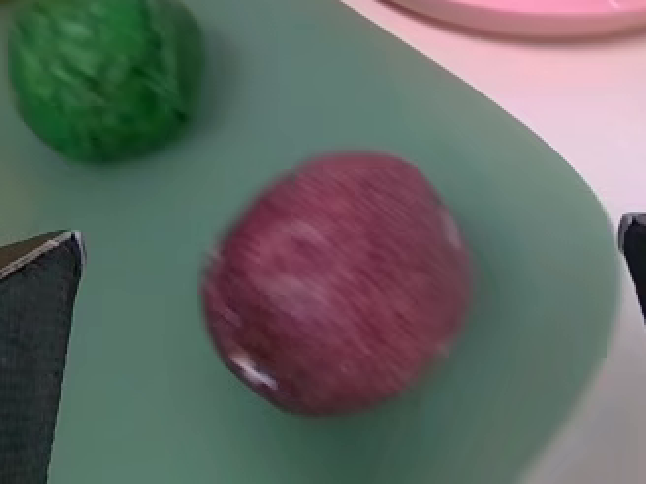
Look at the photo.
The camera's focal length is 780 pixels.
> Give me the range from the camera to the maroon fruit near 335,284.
Depth: 16.2 centimetres.
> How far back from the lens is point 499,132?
Somewhere near 25.5 centimetres.
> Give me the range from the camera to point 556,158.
Its depth is about 24.9 centimetres.
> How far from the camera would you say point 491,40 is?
Roughly 28.4 centimetres.
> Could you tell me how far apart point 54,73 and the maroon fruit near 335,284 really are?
10.7 centimetres
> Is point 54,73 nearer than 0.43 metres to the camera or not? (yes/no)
Yes
